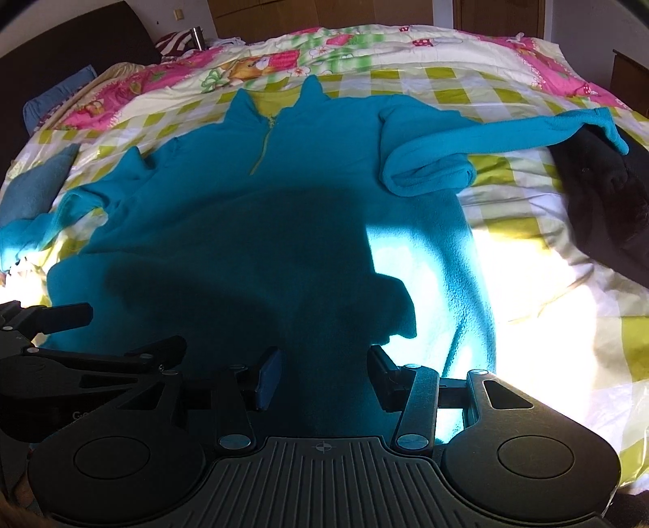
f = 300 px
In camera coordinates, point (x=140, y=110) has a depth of 603 mm.
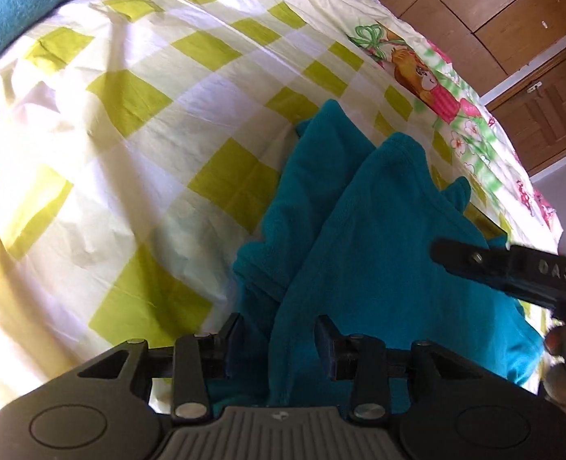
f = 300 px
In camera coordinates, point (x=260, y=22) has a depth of 340 mm.
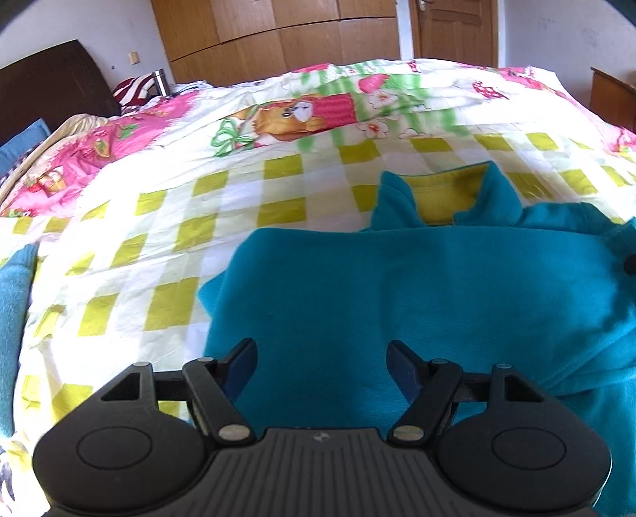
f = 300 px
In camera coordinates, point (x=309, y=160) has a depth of 396 mm.
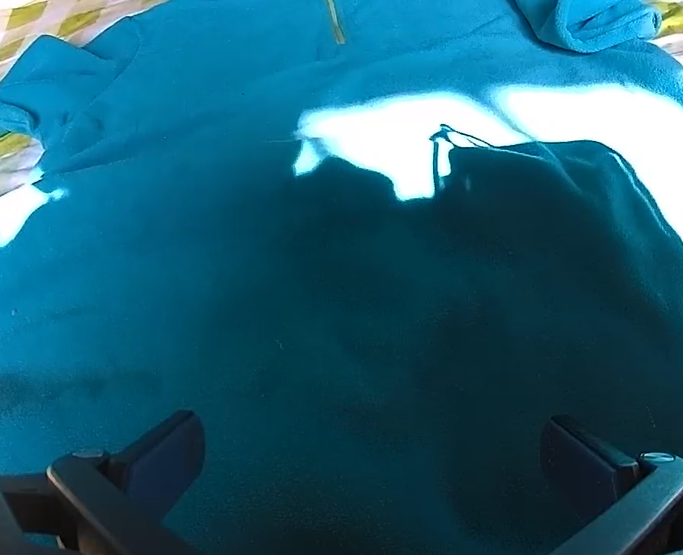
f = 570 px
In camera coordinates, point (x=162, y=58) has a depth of 400 mm.
